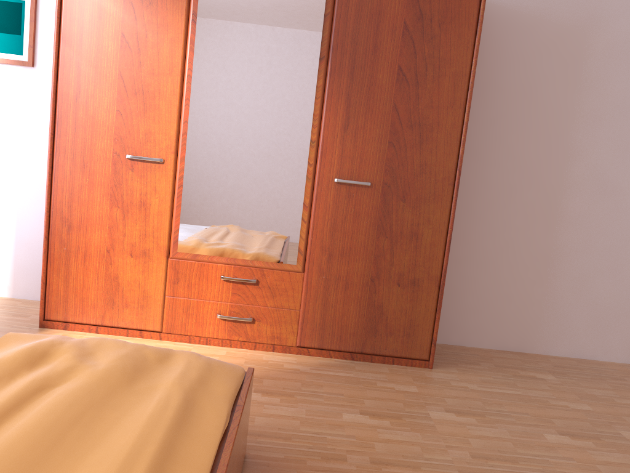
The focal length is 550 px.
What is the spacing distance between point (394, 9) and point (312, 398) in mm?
1823

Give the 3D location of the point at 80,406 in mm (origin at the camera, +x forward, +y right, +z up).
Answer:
(1279, -549, -397)

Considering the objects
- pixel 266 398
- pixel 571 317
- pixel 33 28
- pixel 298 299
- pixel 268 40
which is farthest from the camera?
pixel 571 317

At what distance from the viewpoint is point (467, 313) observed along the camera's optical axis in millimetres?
3252

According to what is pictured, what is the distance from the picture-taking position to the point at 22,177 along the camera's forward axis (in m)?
3.12

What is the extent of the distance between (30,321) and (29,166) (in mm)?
901

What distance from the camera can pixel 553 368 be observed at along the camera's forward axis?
120 inches

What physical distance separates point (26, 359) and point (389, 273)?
5.65ft

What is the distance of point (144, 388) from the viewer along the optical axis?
56.8 inches

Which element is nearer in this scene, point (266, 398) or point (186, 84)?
point (266, 398)

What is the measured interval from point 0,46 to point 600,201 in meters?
3.51

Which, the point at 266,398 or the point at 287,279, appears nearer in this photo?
the point at 266,398

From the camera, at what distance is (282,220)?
2.70 meters

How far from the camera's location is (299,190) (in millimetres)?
2684

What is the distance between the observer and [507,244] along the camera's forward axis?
3203 millimetres

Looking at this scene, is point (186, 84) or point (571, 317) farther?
point (571, 317)

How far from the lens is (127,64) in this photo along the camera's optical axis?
2606 mm

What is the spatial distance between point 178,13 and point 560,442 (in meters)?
2.50

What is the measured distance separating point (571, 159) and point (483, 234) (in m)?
0.66

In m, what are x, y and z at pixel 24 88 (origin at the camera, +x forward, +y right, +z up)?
(3.06, -1.63, 0.83)

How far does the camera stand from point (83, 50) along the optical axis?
2.60 meters

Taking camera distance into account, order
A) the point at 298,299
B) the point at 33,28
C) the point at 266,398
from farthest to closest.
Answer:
the point at 33,28 > the point at 298,299 > the point at 266,398

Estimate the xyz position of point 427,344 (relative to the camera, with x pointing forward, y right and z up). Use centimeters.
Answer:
(280, 58, -55)
